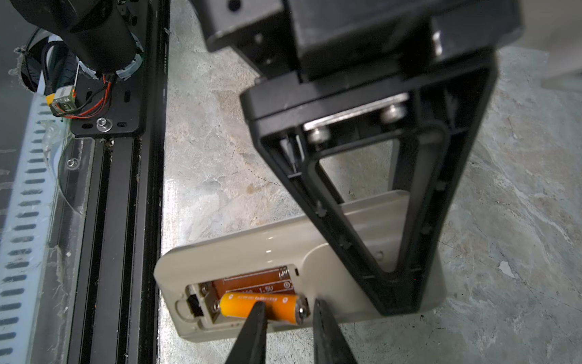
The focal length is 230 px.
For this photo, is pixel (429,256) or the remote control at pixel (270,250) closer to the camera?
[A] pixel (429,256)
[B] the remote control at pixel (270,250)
[A] pixel (429,256)
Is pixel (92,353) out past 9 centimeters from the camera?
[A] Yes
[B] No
[A] Yes
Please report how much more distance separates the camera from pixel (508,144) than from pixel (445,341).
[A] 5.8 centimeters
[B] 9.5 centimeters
[B] 9.5 centimeters
